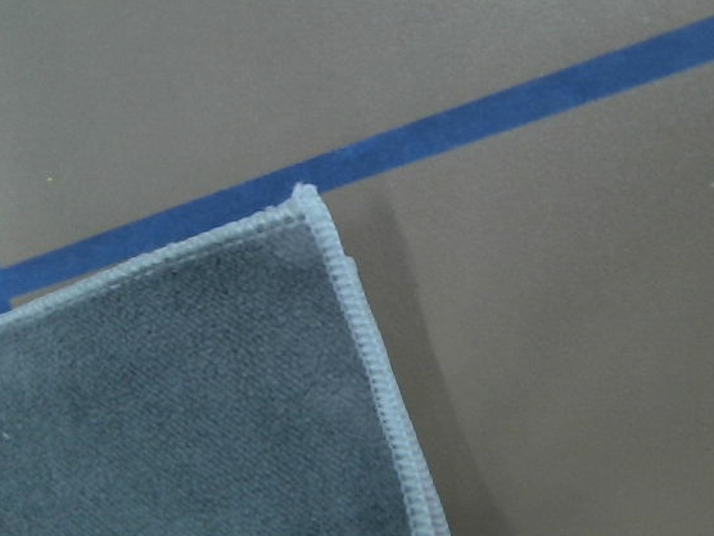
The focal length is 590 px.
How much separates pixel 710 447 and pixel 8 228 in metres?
0.21

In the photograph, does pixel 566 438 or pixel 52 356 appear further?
pixel 52 356

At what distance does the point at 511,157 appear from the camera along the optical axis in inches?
6.05

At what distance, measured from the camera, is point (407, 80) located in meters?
0.16

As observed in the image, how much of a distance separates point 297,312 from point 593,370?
7.9 centimetres

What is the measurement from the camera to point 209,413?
0.17 m

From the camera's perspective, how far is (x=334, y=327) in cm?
16.0

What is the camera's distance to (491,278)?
0.16 m

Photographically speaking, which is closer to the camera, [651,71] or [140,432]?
[651,71]

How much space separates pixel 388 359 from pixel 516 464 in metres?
0.04

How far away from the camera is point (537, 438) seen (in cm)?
15.6

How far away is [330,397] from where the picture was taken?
16.1cm

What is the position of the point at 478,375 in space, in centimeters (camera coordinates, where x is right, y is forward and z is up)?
(3.2, 15.8, -2.9)

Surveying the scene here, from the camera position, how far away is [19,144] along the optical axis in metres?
0.18

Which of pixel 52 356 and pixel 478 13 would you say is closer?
pixel 478 13

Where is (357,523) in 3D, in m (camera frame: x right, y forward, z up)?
(0.000, 0.161, -0.069)

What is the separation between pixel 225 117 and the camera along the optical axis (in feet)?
0.56

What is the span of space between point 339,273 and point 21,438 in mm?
113

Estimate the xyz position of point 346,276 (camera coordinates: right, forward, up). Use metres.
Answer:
(-0.003, 0.157, -0.002)

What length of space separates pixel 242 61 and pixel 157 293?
7.1cm

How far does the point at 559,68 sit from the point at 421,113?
0.04 metres
